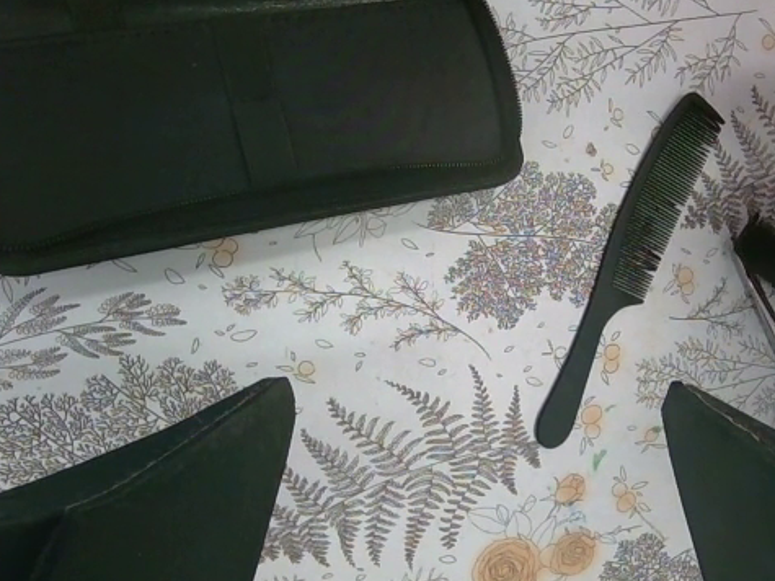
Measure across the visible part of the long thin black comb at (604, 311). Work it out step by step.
True size ≈ 20.5 cm
Opposite edges: (544, 444), (702, 98)
Size in pixels = sqrt((702 - 544)^2 + (444 - 98)^2) = 380 px
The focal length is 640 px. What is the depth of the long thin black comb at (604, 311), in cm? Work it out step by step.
Distance = focal length * true size / size in pixels = 640 * 20.5 / 380 = 34.5 cm
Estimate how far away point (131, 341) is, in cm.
27.6
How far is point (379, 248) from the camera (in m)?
0.305
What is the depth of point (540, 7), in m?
0.312
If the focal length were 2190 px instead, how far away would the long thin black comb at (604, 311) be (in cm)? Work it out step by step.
Distance = focal length * true size / size in pixels = 2190 * 20.5 / 380 = 118.1 cm
